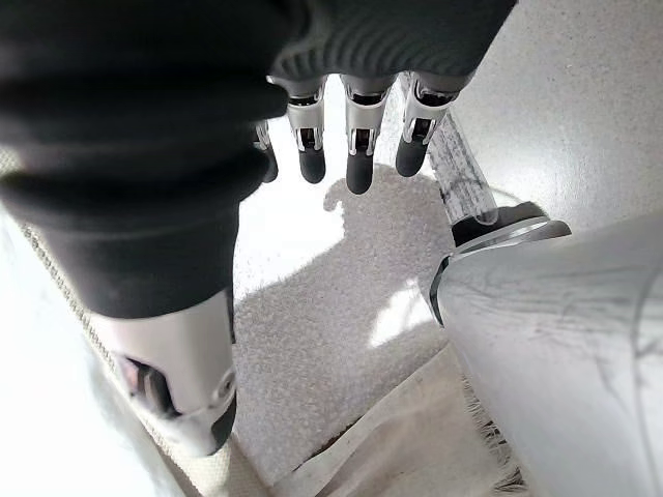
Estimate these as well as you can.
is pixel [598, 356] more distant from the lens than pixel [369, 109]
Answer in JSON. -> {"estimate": false}
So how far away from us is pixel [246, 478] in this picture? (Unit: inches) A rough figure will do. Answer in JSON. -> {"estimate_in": 11}
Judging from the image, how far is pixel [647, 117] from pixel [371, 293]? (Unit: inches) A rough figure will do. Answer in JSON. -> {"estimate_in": 20}
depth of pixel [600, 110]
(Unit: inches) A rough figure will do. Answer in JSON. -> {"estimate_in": 18}
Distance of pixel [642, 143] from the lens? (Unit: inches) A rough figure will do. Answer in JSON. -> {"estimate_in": 18}
